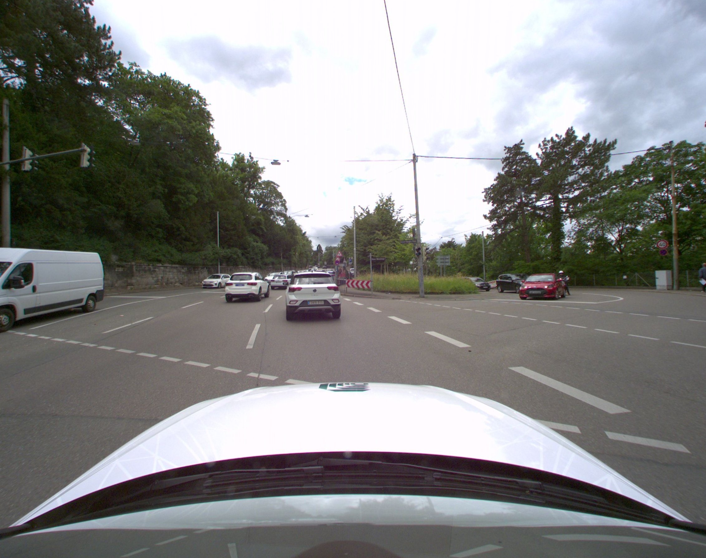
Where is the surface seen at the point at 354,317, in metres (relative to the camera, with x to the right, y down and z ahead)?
(0.04, 1.24, 9.93)

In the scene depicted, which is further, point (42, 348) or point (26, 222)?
point (26, 222)

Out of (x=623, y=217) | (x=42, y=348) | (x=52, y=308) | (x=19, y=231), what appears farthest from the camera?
(x=623, y=217)

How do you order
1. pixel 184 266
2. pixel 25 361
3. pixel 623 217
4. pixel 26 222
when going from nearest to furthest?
pixel 25 361
pixel 26 222
pixel 623 217
pixel 184 266

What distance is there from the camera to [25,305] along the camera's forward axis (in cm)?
886

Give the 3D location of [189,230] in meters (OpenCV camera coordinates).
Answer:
(-17.39, -5.09, 31.10)

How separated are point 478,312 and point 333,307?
5.32 metres

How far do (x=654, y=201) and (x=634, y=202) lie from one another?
3.88 meters

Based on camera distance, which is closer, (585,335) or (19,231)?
(585,335)

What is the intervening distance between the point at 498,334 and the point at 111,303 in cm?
1753

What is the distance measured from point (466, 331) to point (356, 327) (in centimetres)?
275

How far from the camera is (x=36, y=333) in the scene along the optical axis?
7.94 metres

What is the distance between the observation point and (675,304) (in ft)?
41.9

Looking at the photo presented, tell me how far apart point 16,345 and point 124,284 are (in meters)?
19.4

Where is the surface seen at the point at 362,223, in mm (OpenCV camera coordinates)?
(1199, -7263, 39898)

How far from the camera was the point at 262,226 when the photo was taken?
5296cm

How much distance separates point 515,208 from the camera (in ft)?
119

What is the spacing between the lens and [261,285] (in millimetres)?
17261

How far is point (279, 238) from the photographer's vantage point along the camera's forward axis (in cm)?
5825

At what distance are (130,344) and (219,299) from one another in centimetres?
1199

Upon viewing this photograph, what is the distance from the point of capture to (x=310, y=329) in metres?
8.09

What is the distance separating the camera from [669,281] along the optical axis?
845 inches

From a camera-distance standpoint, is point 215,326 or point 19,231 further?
point 19,231
